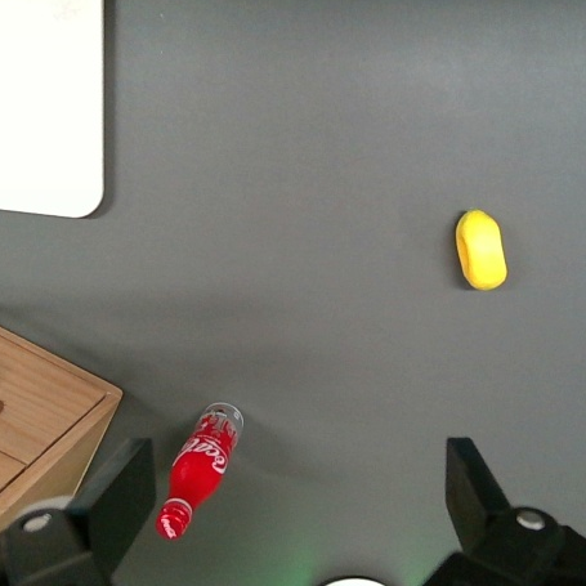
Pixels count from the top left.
Input: Can the hand, opened 8 centimetres, get around the bottle located at (200,464)?
Output: yes
Input: Quick one: depth of the bottle located at (200,464) in centimetres? Reply in plain English.
Output: Estimated at 49.5 centimetres.
